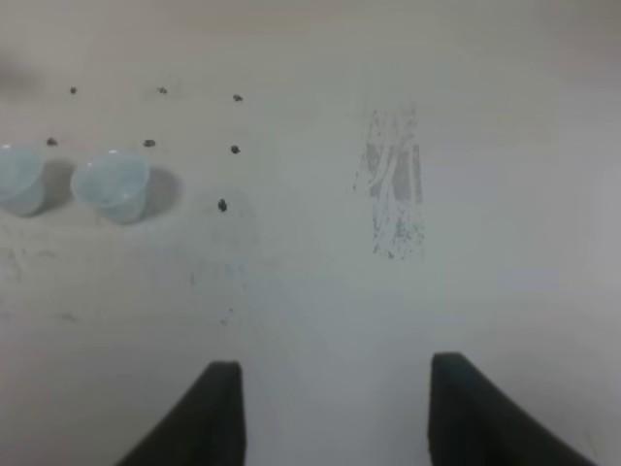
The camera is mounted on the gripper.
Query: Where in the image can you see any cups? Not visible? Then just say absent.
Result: [15, 179]
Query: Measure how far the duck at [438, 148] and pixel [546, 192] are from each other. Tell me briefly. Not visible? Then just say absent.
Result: absent
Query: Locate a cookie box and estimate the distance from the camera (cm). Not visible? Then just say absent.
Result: absent
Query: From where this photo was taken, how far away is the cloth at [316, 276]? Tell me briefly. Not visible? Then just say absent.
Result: absent
